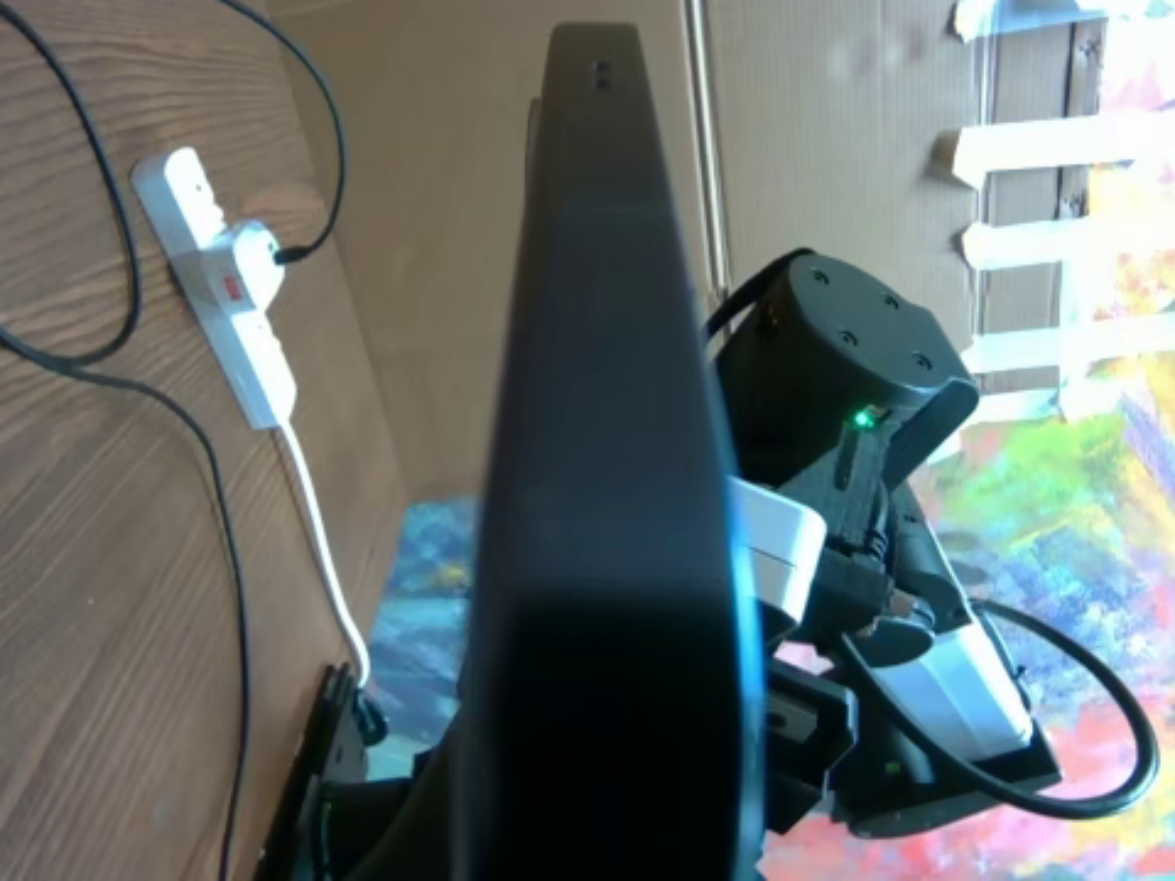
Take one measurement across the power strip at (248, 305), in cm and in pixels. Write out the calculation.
True span ≈ 20.4 cm
Opposite edges: (174, 153), (295, 400)
Span in pixels = √((295 − 174)² + (400 − 153)²) = 275 px
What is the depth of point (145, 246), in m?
0.50
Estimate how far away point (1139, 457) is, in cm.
107.6
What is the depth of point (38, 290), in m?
0.39
